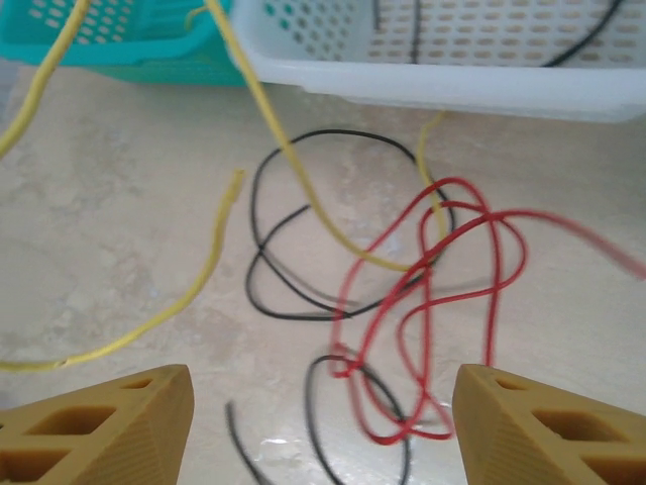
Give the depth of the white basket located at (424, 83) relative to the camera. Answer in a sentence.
The white basket located at (424, 83) appears at a camera distance of 7.1 in.
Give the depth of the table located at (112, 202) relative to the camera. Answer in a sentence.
The table located at (112, 202) appears at a camera distance of 15.8 in.
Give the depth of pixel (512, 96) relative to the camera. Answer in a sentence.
Pixel (512, 96) appears at a camera distance of 6.6 in.
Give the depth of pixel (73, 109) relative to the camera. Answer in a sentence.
Pixel (73, 109) appears at a camera distance of 17.9 in.
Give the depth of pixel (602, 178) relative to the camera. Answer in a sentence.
Pixel (602, 178) appears at a camera distance of 9.4 in.
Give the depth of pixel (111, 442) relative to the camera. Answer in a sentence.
Pixel (111, 442) appears at a camera distance of 2.4 in.
